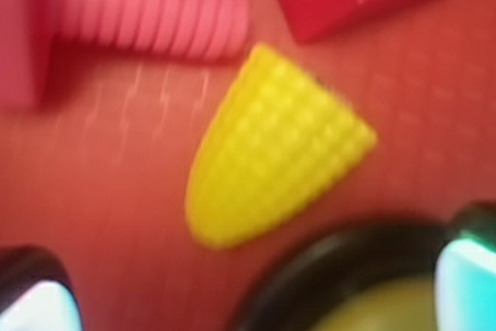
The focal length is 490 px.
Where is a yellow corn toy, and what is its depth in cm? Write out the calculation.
Position in the image: (281, 141)
Edge pixels: (211, 124), (309, 202)
Size in the image = sqrt((309 - 211)**2 + (202 - 124)**2) = 125 px
True size ~ 2.6 cm
Distance from the camera = focal length * true size / size in the image = 490 * 2.6 / 125 = 10.2 cm
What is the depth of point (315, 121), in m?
0.09
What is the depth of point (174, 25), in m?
0.10
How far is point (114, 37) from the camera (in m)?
0.10
